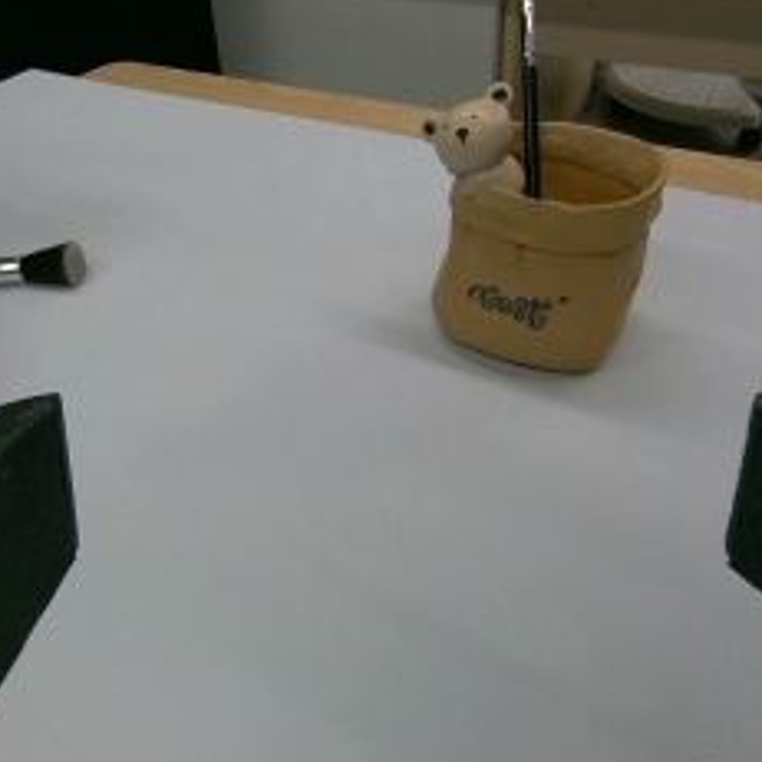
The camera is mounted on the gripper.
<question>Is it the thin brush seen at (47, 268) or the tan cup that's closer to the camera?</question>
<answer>tan cup</answer>
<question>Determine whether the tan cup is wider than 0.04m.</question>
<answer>Yep.</answer>
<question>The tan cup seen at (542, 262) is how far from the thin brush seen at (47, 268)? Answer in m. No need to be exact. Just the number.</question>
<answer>0.25</answer>
